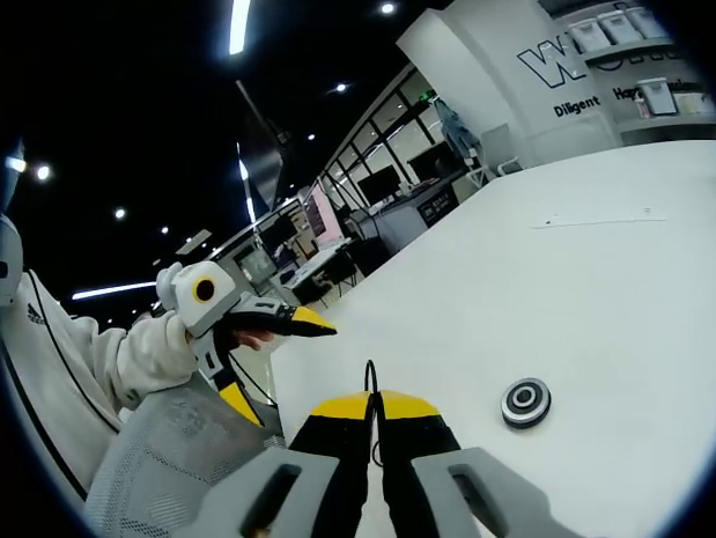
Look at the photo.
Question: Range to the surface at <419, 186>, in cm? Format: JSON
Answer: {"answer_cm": 262.4}

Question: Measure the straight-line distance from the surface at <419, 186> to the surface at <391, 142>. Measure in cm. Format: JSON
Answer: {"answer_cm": 195.4}

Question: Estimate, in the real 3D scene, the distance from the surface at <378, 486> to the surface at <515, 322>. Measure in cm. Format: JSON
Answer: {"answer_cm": 23.2}

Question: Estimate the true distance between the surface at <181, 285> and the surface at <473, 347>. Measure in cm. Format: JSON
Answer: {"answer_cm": 33.0}

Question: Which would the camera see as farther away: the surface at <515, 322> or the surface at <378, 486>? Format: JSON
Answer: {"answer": "surface at <515, 322>"}

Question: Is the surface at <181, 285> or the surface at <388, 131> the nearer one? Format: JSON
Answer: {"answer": "surface at <181, 285>"}

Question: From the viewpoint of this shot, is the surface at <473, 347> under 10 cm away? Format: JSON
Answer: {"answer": false}

